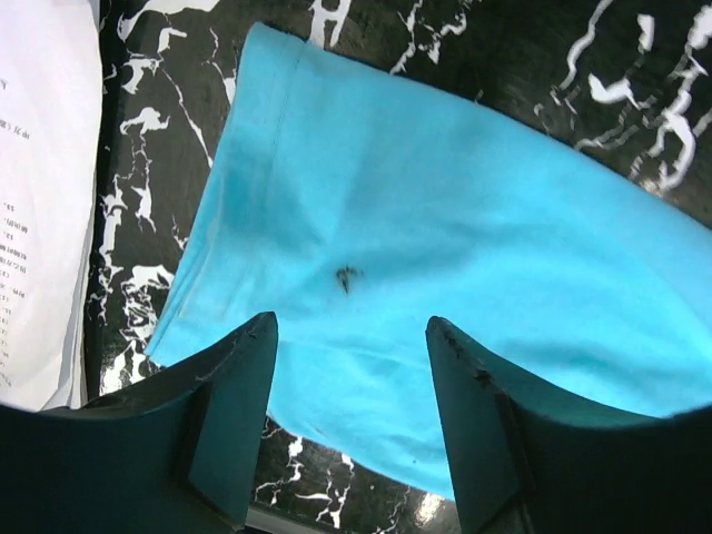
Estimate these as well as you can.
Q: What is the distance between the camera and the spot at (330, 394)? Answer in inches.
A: Its depth is about 9.4 in.
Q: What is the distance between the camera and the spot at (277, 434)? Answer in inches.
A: Its depth is about 10.4 in.
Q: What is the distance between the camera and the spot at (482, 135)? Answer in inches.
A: Its depth is about 6.5 in.
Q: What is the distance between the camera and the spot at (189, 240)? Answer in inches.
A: Its depth is about 8.1 in.
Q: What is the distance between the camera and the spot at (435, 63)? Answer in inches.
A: Its depth is about 6.4 in.
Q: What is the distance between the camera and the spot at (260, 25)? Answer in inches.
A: Its depth is about 6.4 in.
